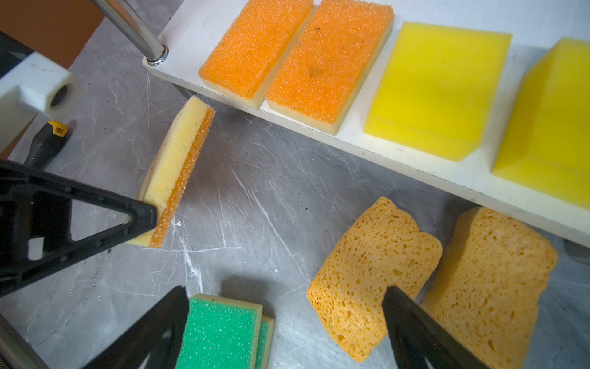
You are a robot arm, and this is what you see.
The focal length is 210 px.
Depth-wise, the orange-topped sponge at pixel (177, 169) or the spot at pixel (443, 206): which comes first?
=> It looks like the orange-topped sponge at pixel (177, 169) is nearer.
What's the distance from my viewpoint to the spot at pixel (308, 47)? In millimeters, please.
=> Roughly 185 mm.
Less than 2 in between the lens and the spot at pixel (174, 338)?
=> no
